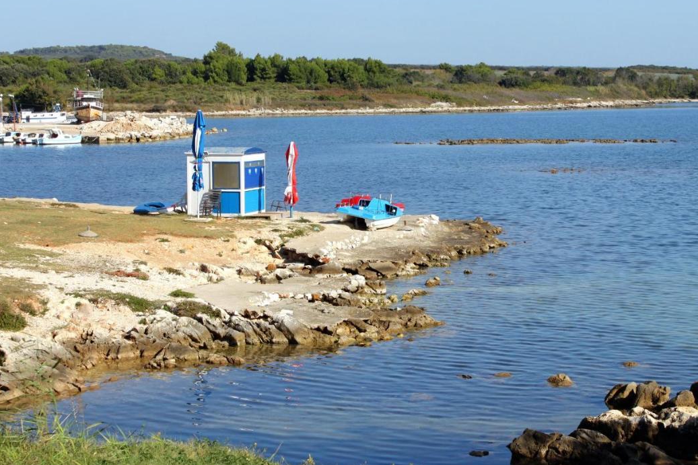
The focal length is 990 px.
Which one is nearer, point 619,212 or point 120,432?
point 120,432

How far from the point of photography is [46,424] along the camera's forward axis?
14016 millimetres

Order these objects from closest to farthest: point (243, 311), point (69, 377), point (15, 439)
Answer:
point (15, 439) → point (69, 377) → point (243, 311)

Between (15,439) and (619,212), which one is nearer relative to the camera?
(15,439)

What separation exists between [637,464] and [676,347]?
9.30 m

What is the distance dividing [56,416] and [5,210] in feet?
75.2

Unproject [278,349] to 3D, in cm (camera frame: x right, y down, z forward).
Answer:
(-172, 285, 2423)

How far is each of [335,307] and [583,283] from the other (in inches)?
376

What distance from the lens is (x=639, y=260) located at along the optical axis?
37.1m

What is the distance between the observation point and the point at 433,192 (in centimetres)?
6104

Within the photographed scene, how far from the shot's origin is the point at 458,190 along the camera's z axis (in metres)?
61.8

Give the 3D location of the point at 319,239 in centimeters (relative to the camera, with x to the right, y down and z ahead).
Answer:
(-107, 24, 3608)

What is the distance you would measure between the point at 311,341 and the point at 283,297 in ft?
10.9

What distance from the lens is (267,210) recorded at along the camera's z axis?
4968 centimetres

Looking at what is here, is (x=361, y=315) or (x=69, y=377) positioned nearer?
(x=69, y=377)

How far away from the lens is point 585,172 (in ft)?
242

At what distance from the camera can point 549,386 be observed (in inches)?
836

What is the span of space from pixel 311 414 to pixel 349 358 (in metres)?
4.21

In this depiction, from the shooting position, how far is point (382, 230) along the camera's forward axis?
39.8 m

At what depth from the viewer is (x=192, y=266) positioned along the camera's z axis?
29.6 m

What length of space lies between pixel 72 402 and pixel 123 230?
42.6 feet

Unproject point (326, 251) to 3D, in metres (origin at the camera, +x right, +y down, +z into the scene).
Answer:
(-0.78, 0.65, 34.11)

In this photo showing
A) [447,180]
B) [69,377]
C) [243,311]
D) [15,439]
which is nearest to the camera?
[15,439]
